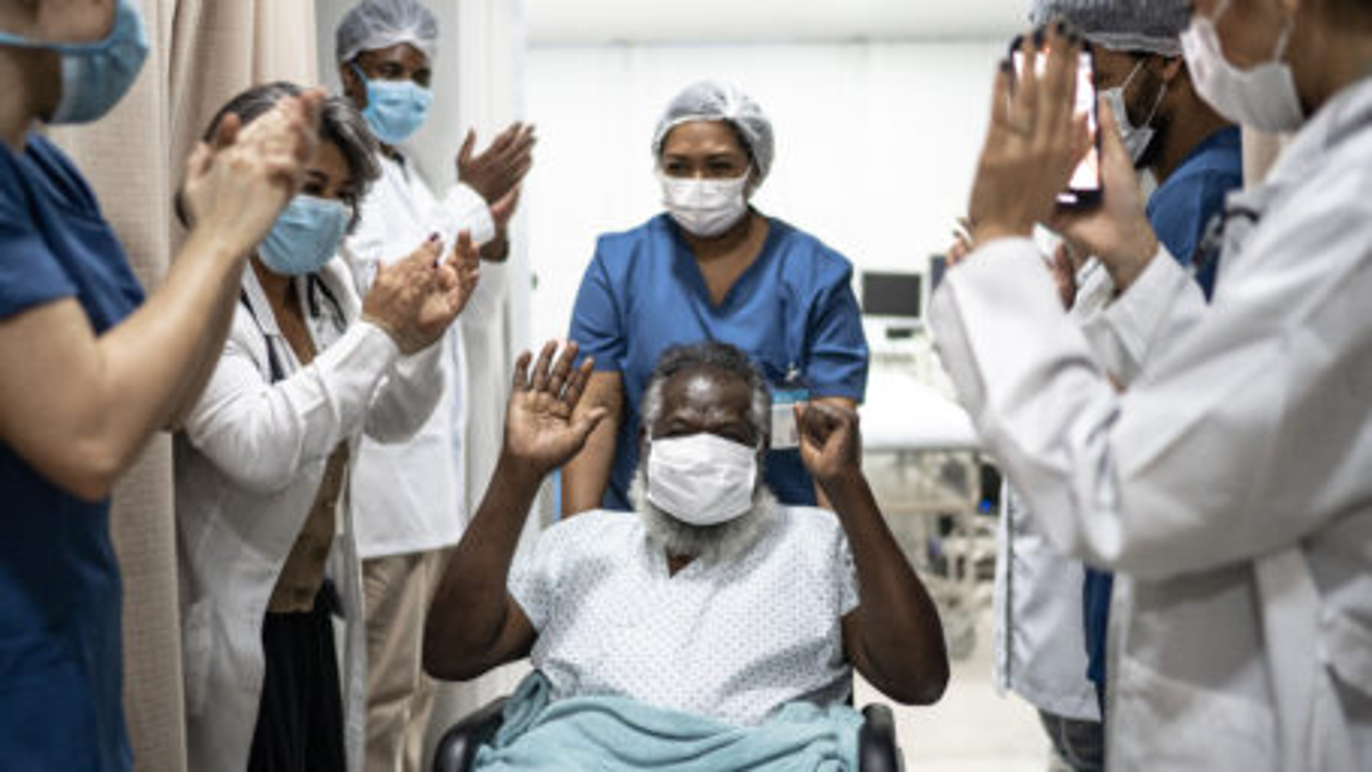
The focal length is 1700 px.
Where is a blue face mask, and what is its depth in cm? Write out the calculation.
Position in the image: (303, 236)
Opposite edges: (269, 266), (345, 206)
Span in the image = sqrt((345 - 269)^2 + (266 - 206)^2) = 97 px
Actual span ≈ 13.0 cm
Distance from the camera = focal length * actual span / span in the image = 1700 * 13.0 / 97 = 227.8 cm
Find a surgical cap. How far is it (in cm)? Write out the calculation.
Position in the image: (719, 110)
Opposite edges: (670, 104), (770, 134)
Span in the image = sqrt((770 - 670)^2 + (134 - 104)^2) = 104 px
Actual span ≈ 17.8 cm
Distance from the camera = focal length * actual span / span in the image = 1700 * 17.8 / 104 = 291.0 cm
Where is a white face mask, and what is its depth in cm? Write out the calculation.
Position in the image: (701, 477)
Opposite edges: (649, 471), (755, 487)
Span in the image = sqrt((755 - 649)^2 + (487 - 471)^2) = 107 px
Actual span ≈ 15.4 cm
Distance from the camera = focal length * actual span / span in the image = 1700 * 15.4 / 107 = 244.7 cm
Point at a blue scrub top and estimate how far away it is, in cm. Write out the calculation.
Position in the image: (1180, 236)
Opposite edges: (1102, 707), (1216, 134)
Span in the image = sqrt((1216 - 1102)^2 + (707 - 134)^2) = 584 px
Actual span ≈ 72.8 cm
Distance from the camera = focal length * actual span / span in the image = 1700 * 72.8 / 584 = 211.9 cm
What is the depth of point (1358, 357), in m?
1.545
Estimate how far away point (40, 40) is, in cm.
164.8
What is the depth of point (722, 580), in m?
2.483
